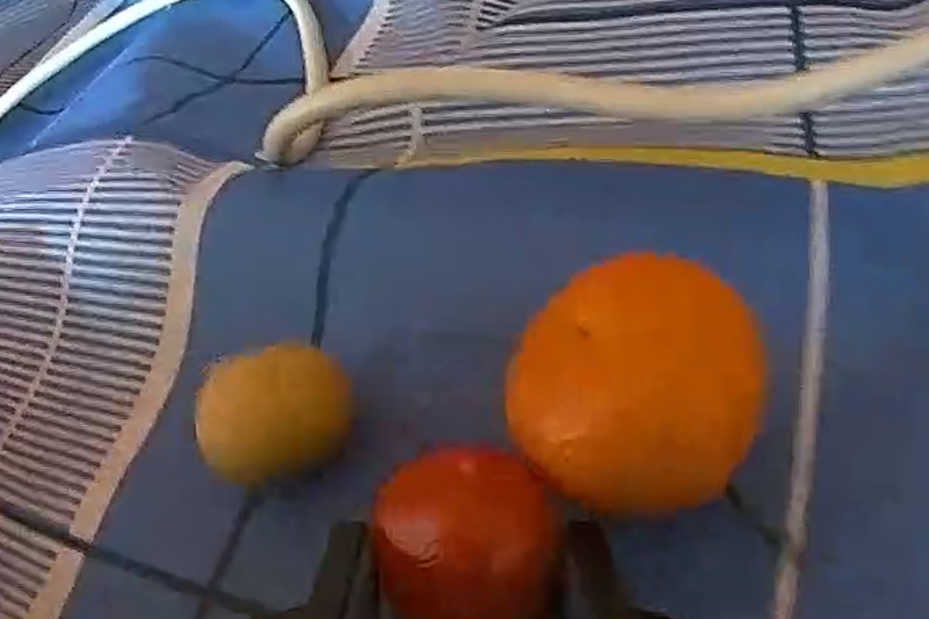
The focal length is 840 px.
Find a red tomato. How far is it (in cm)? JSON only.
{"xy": [467, 561], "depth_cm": 11.2}
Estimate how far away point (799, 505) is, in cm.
12.2
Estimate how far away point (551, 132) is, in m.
0.174
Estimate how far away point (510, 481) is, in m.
0.118
